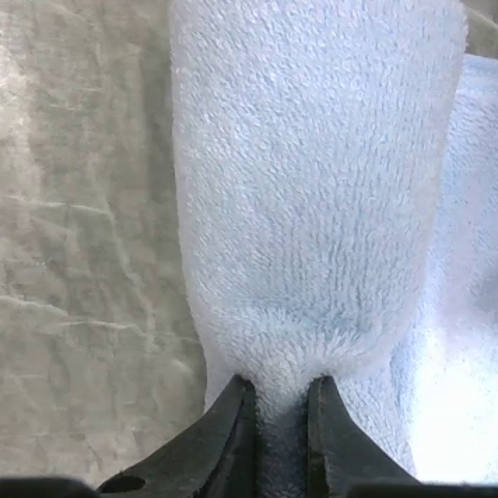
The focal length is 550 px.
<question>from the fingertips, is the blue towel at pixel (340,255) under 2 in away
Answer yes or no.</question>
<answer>yes</answer>
